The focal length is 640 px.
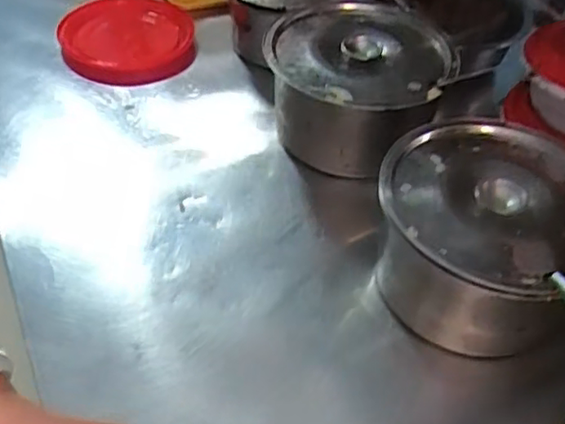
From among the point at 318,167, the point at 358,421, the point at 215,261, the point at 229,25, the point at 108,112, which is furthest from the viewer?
the point at 229,25

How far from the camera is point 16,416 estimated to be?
0.327 metres

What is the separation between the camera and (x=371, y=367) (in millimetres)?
534

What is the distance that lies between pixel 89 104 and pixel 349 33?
1.031ft

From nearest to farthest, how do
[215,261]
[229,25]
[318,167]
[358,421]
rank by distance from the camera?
[358,421]
[215,261]
[318,167]
[229,25]

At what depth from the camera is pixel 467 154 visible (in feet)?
1.812

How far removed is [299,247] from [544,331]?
0.739 ft

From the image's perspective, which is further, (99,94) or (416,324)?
(99,94)

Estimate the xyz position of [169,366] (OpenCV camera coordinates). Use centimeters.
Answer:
(-9.1, 12.4, 51.4)

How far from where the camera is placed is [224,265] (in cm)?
58.3

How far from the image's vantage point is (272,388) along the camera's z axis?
511 millimetres

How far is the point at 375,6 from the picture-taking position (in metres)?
0.722

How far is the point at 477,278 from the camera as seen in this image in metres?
0.453

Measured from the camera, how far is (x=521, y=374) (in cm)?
55.1

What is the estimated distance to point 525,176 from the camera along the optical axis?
1.749 feet

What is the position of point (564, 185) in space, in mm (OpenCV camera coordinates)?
(241, -23, 540)

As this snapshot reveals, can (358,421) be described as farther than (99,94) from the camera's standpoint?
No

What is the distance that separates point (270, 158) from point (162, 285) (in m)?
0.218

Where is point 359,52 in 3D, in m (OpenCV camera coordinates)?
(0.078, -0.161, 0.650)

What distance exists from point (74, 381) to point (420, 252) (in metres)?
0.288

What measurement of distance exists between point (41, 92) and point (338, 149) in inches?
14.58

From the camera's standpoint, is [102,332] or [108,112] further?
[108,112]

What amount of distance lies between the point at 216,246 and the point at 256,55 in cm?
31.4
